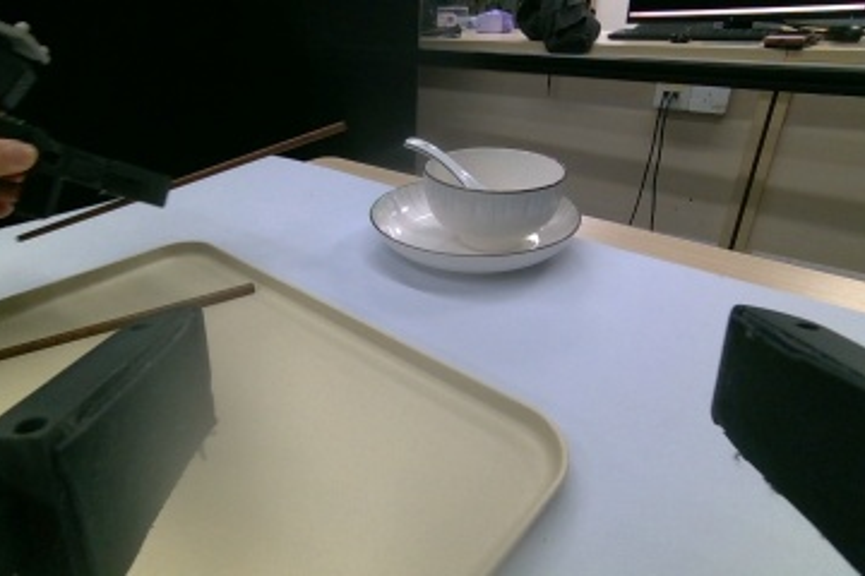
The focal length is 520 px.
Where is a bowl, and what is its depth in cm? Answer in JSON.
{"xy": [491, 217], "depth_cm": 39.1}
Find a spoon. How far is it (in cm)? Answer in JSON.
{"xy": [416, 145], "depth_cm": 44.6}
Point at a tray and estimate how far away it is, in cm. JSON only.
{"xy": [383, 471], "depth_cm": 24.4}
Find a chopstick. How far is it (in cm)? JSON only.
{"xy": [241, 291], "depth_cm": 38.6}
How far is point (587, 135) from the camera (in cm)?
157.7
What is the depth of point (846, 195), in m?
1.261
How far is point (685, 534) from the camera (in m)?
0.216
